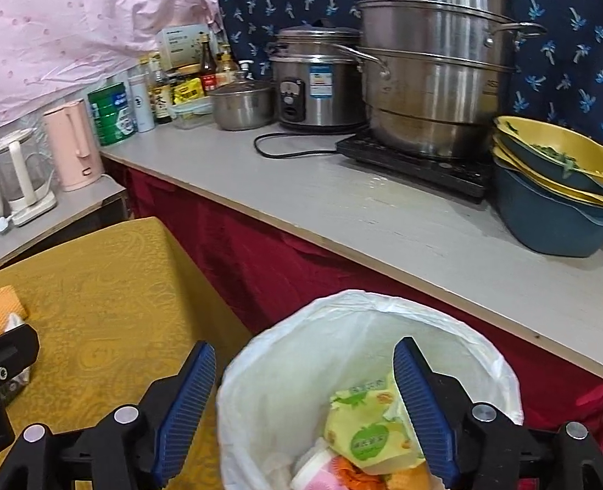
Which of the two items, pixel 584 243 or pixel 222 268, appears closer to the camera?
pixel 584 243

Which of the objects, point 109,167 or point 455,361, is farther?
point 109,167

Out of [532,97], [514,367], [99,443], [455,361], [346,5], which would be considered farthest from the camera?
[346,5]

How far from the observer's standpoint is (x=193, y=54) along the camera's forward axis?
1.088m

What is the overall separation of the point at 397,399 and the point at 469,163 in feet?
1.312

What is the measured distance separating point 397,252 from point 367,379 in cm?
16.0

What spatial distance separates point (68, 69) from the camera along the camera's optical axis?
0.777 m

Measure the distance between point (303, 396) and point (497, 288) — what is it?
251 mm

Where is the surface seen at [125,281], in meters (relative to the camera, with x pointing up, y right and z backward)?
(-0.047, -0.238, -0.415)

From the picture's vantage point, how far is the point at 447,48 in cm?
39.8

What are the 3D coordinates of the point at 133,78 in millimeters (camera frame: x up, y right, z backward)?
(527, -525, -881)

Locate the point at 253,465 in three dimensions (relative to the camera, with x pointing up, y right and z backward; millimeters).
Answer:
(-156, -35, -204)

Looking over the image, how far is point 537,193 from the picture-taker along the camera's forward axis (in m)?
0.326

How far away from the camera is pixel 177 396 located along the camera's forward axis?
83 millimetres

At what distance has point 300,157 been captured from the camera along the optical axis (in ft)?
2.165

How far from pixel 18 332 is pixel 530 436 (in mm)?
187

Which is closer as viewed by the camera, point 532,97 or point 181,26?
point 532,97

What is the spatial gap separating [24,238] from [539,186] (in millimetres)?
967

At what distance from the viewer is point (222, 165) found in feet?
2.126

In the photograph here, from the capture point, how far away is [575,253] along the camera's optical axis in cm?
35.8

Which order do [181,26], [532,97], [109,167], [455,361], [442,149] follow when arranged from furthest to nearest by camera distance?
[181,26] > [109,167] > [532,97] > [442,149] > [455,361]

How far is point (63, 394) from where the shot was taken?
265mm

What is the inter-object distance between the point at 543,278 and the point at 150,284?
497 mm
